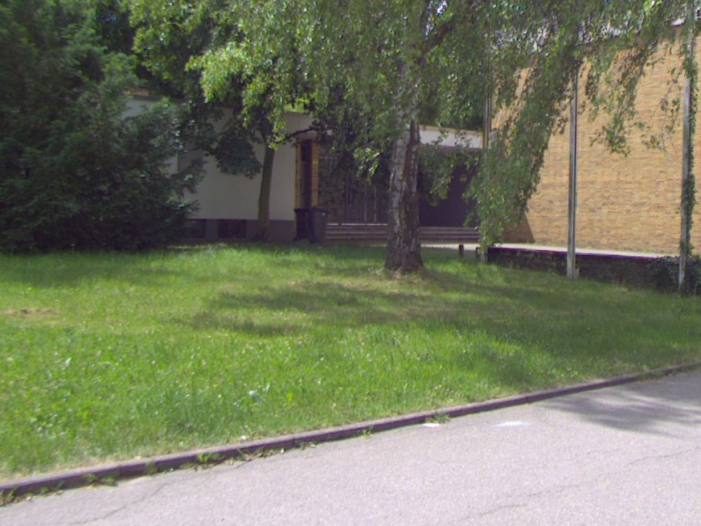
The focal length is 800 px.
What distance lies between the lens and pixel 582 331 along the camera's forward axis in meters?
8.17

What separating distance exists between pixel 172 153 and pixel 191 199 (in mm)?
3676

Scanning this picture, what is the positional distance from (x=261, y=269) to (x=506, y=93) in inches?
266

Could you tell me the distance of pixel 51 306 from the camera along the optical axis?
30.8ft

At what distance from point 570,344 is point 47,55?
1293 centimetres

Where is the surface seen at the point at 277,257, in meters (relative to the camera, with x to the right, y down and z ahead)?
(-1.50, -0.12, 16.92)

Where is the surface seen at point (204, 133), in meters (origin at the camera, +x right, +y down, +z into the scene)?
(-3.61, -3.12, 20.16)

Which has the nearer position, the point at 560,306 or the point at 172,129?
the point at 560,306

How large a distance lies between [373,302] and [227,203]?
1473cm

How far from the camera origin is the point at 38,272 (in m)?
12.0

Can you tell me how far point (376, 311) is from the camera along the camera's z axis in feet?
30.6

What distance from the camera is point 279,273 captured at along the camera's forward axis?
1363cm

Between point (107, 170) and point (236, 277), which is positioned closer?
point (236, 277)

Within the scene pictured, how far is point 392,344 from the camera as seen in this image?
7188mm

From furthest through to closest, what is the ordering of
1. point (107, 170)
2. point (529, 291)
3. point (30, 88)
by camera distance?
1. point (107, 170)
2. point (30, 88)
3. point (529, 291)

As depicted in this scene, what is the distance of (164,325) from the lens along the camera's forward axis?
811 cm

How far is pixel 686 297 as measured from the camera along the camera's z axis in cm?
1155

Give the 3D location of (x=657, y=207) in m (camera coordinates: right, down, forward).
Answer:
(9.65, -1.68, 24.33)

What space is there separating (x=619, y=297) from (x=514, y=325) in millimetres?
4754

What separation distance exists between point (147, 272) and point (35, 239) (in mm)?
4308

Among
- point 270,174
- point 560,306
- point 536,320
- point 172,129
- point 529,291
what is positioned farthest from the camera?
point 270,174

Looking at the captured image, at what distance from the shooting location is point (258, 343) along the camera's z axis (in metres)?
7.01

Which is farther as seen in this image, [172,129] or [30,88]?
[172,129]
